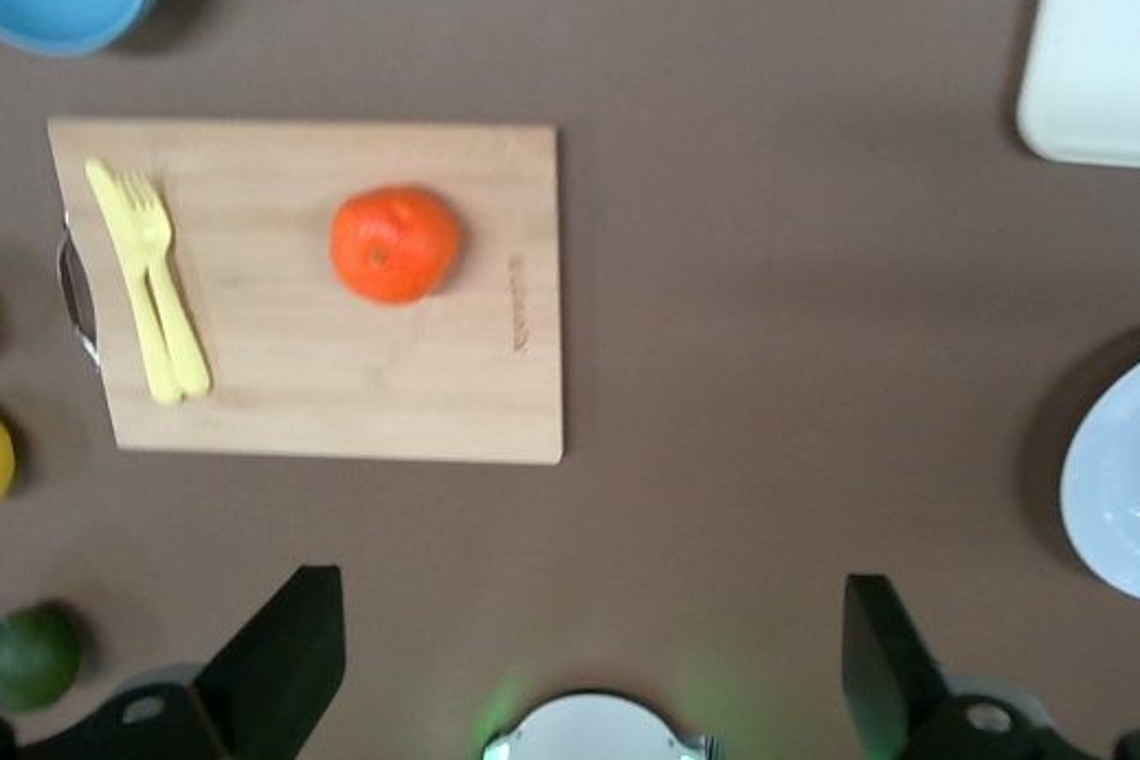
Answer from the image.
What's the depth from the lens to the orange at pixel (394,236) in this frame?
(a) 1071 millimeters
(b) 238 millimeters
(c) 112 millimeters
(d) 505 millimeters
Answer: (d)
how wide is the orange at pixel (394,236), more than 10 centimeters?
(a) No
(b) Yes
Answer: (a)
